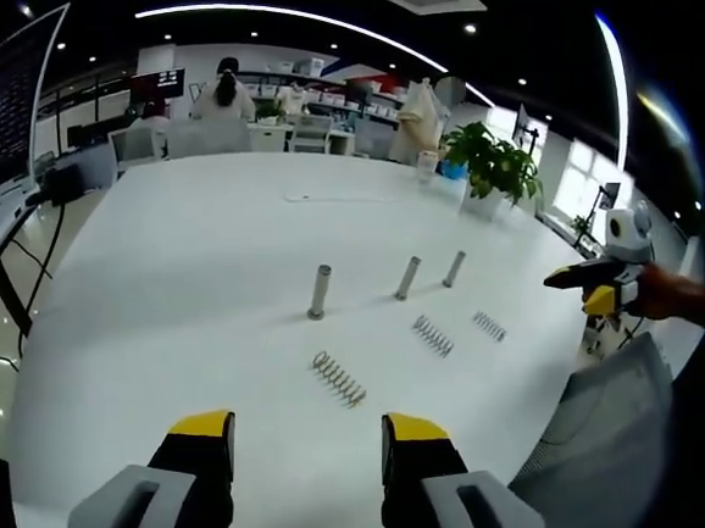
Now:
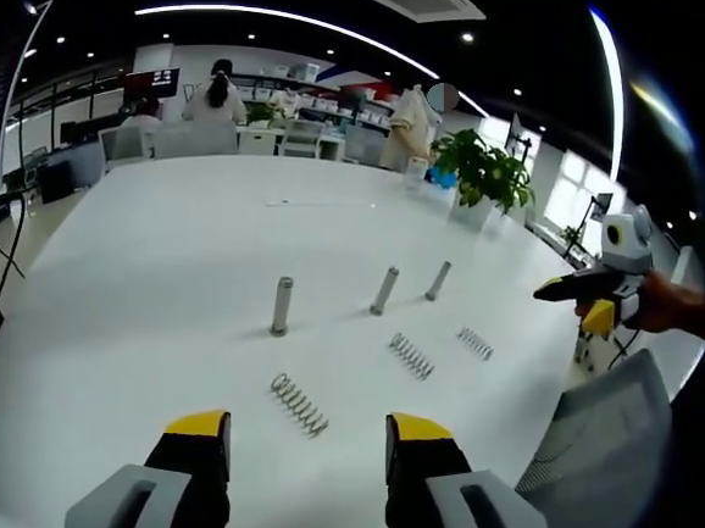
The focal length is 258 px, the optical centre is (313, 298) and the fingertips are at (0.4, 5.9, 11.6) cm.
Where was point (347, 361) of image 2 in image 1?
[377, 340]
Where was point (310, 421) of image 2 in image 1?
[349, 392]
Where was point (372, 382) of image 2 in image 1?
[400, 358]
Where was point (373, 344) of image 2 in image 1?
[398, 326]
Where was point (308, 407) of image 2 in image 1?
[346, 380]
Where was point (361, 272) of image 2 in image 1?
[382, 262]
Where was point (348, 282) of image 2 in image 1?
[372, 271]
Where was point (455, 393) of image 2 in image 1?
[471, 372]
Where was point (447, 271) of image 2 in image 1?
[461, 260]
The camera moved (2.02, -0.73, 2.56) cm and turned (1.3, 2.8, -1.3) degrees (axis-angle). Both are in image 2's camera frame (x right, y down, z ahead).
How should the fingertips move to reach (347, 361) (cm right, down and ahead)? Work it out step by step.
Match in image 1: (377, 340)
Lens distortion: too large to triangulate
Estimated depth ≈ 22.8 cm
Right of the camera = (x − centre x) × depth ÷ focal length = (347 − 313) × 22.8 ÷ 258 = 3.0 cm
Down from the camera = (y − centre y) × depth ÷ focal length = (361 − 298) × 22.8 ÷ 258 = 5.6 cm
Offset = (right, down, depth) − fingertips = (3.0, 5.6, 22.8) − (0.4, 5.9, 11.6) = (2.6, -0.3, 11.2) cm
Between the fingers? no
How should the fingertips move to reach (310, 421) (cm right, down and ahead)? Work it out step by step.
Match in image 1: (349, 392)
Lens distortion: too large to triangulate
Estimated depth ≈ 17.6 cm
Right of the camera ≈ -0.2 cm
Down from the camera ≈ 9.1 cm
Offset = (right, down, depth) − fingertips = (-0.2, 9.1, 17.6) − (0.4, 5.9, 11.6) = (-0.6, 3.2, 6.0) cm
Between the fingers? no
